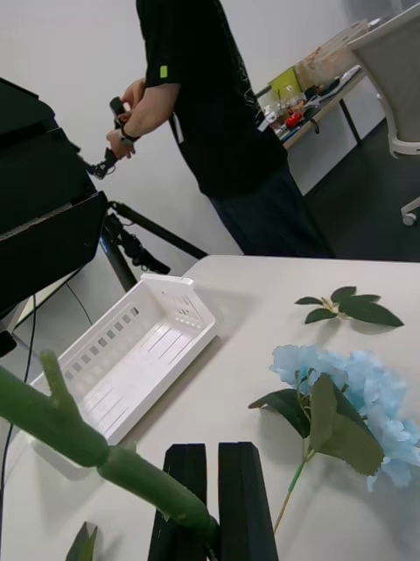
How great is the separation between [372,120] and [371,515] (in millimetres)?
3567

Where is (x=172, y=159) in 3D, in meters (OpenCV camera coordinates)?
(-0.217, -0.813, 2.278)

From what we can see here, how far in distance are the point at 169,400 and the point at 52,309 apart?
66.13 inches

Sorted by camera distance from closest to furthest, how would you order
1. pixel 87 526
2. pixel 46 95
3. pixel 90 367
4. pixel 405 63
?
pixel 87 526 < pixel 90 367 < pixel 405 63 < pixel 46 95

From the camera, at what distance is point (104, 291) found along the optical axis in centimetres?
219.6

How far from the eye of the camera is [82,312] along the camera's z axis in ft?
7.00

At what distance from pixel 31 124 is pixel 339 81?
8.129 feet

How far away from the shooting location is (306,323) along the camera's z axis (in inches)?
19.29

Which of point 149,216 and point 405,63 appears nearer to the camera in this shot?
point 405,63

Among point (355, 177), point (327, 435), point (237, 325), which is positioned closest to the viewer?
point (327, 435)

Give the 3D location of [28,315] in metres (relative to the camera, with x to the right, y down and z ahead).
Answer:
(-0.953, 0.180, 1.840)

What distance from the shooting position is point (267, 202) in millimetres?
1100

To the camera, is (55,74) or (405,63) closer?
(405,63)

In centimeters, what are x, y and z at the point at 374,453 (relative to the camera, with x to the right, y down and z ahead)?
(13.1, 13.4, 26.5)

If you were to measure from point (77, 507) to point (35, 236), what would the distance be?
55.8cm

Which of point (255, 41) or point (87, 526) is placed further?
point (255, 41)

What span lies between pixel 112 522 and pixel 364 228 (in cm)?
200.0

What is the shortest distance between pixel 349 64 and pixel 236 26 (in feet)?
2.70

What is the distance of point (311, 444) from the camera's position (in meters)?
0.34

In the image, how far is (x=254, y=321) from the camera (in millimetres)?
630

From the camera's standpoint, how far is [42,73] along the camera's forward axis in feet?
6.13

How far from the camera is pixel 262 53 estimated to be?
2.47 metres

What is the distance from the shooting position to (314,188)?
9.600ft
